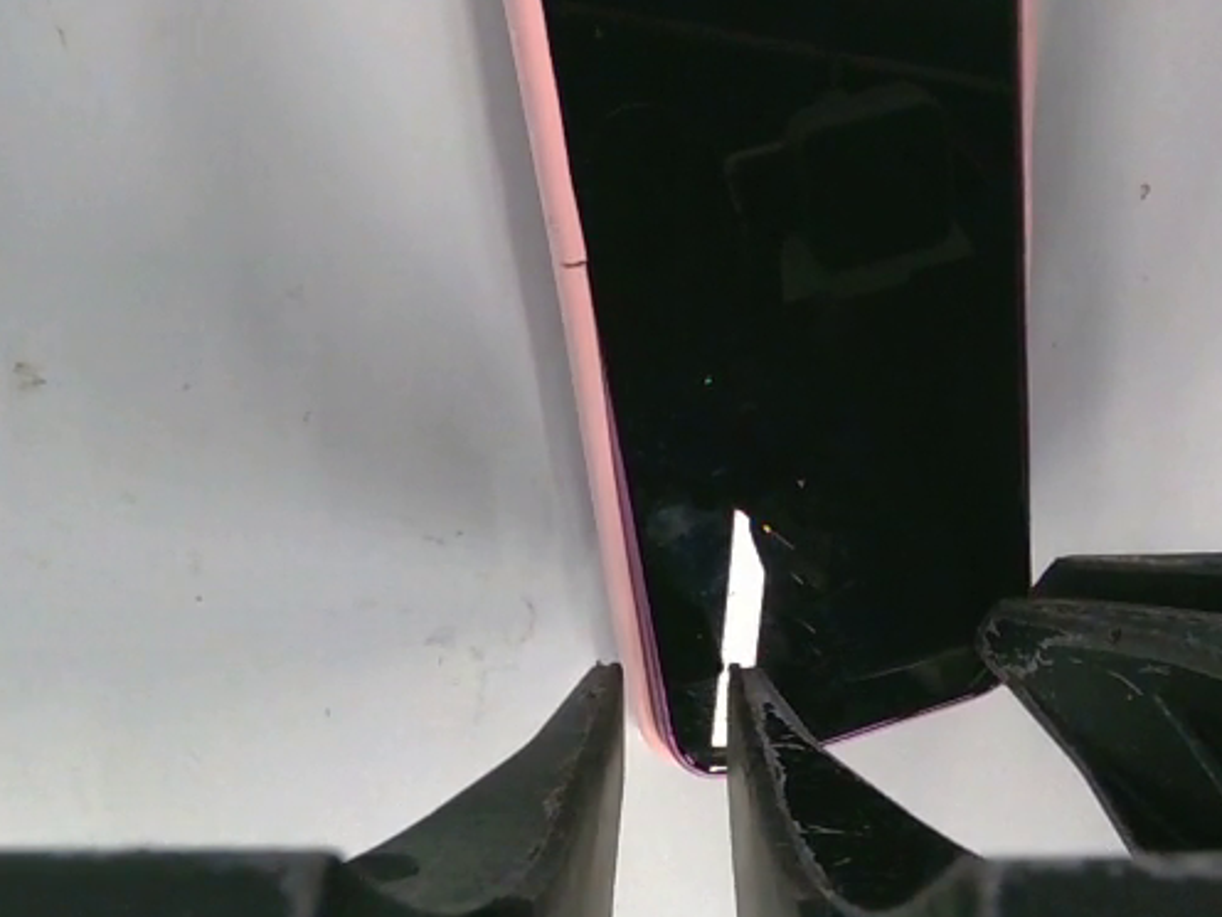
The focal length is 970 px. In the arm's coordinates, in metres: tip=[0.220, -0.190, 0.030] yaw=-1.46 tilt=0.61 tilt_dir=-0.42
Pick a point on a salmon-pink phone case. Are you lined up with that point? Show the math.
Salmon-pink phone case: at (592, 398)
Spot straight below the gripper: (656, 660)
Offset right in the image ≈ -0.008 m
Offset up in the image ≈ 0.043 m
Image right, in the arm's axes = (cos(yaw), sin(yaw)) = (cos(-1.46), sin(-1.46)) = (0.111, -0.994)
Image up, in the arm's axes = (-sin(yaw), cos(yaw)) = (0.994, 0.111)
Move = offset right * image right + offset up * image up = -0.008 * (0.111, -0.994) + 0.043 * (0.994, 0.111) = (0.042, 0.013) m
Target = tip + move = (0.220, -0.190) + (0.042, 0.013) = (0.262, -0.177) m
Distance to move = sqrt(0.042^2 + 0.013^2) = 0.044 m
Lined up (within 0.02 m)? 0.044 >= 0.02, so no
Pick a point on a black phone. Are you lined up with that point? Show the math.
Black phone: at (826, 348)
Spot straight below the gripper: (656, 660)
Offset right in the image ≈ 0.028 m
Offset up in the image ≈ 0.048 m
Image right, in the arm's axes = (cos(yaw), sin(yaw)) = (cos(-1.46), sin(-1.46)) = (0.111, -0.994)
Image up, in the arm's axes = (-sin(yaw), cos(yaw)) = (0.994, 0.111)
Move = offset right * image right + offset up * image up = 0.028 * (0.111, -0.994) + 0.048 * (0.994, 0.111) = (0.051, -0.023) m
Target = tip + move = (0.220, -0.190) + (0.051, -0.023) = (0.271, -0.213) m
Distance to move = sqrt(0.051^2 + (-0.023)^2) = 0.056 m
Lined up (within 0.02 m)? 0.056 >= 0.02, so no
